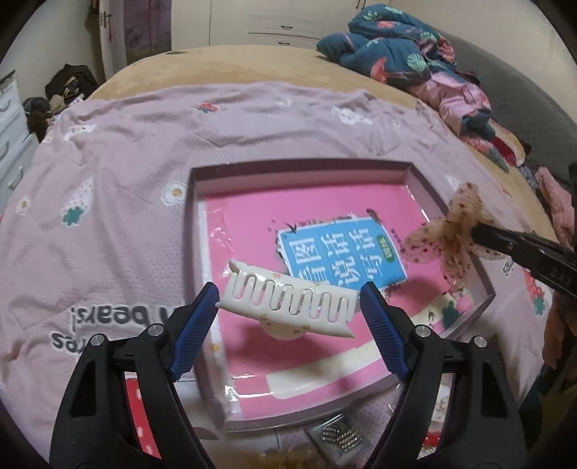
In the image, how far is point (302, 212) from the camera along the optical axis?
0.783 feet

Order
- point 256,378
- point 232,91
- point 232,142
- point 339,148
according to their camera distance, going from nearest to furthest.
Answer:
1. point 256,378
2. point 232,142
3. point 339,148
4. point 232,91

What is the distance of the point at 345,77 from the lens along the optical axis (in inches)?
28.07

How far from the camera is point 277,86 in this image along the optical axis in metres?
0.425

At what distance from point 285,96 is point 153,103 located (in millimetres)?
277

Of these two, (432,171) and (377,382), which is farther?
(432,171)

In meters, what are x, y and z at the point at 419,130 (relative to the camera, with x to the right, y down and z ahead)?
(0.320, -0.243, 0.436)

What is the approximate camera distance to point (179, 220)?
0.202m

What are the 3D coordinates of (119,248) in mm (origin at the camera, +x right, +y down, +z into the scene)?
(-159, 17, 164)

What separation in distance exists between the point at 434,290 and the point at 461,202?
0.361 ft

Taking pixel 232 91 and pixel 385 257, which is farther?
pixel 232 91

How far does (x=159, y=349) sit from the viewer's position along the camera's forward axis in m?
0.061

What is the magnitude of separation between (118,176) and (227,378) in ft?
0.829

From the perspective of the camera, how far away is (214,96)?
37.1cm

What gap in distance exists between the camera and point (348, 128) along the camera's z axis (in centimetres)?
35.7

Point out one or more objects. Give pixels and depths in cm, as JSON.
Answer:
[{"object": "white comb clip", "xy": [289, 299], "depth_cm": 10.7}, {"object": "box", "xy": [195, 224], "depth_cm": 19.5}]

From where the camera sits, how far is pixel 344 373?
14.7 cm
